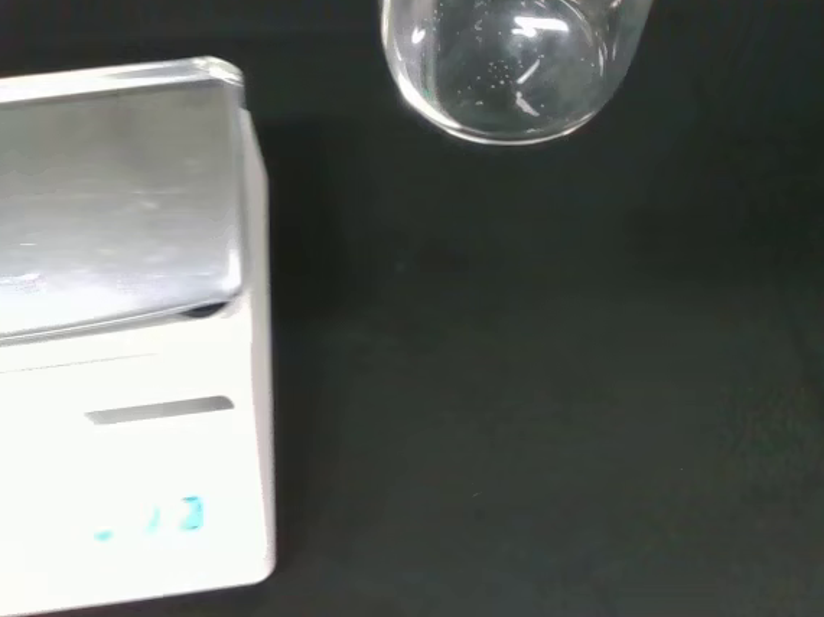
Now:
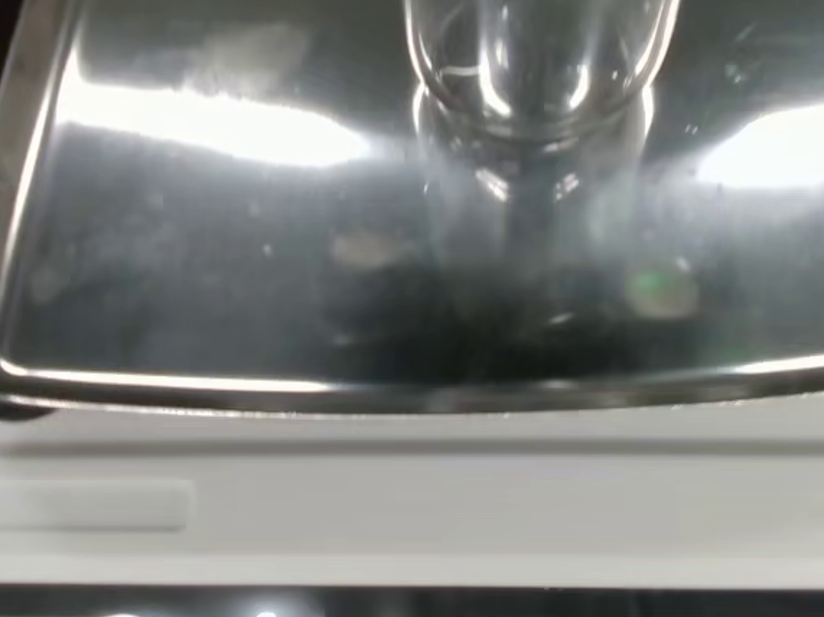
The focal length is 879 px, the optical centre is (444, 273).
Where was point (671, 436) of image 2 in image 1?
[117, 352]
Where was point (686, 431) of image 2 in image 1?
[123, 349]
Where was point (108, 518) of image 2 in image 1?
out of view
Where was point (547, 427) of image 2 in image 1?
[62, 354]
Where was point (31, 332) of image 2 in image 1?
out of view
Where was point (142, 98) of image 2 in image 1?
out of view
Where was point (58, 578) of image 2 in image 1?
out of view
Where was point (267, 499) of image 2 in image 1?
out of view
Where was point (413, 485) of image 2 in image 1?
out of view
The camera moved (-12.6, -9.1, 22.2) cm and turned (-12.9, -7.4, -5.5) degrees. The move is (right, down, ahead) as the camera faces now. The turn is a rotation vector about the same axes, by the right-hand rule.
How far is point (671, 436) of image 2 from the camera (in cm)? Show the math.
In image 1: (117, 352)
Lens distortion: small
Without the rotation = (117, 352) rotated by (12.9, 7.4, 5.5) degrees = (243, 128)
Shift in x = 243 - 671 = -428 px
Pixels from centre = 243 - 444 = -201 px
Depth = (focal length · move right - pixels from centre · move ahead) / shift = (879 · (-12.6) - (-201) · 22.2) / (-428) = (-11075.4 - (-4462.2)) / (-428) = -6613.2 / (-428) = 15.5 cm
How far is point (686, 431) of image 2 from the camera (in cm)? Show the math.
In image 1: (123, 349)
Lens distortion: small
Without the rotation = (123, 349) rotated by (12.9, 7.4, 5.5) degrees = (248, 126)
Shift in x = 248 - 686 = -438 px
Pixels from centre = 248 - 444 = -196 px
Depth = (focal length · move right - pixels from centre · move ahead) / shift = (879 · (-12.6) - (-196) · 22.2) / (-438) = (-11075.4 - (-4351.2)) / (-438) = -6724.2 / (-438) = 15.4 cm
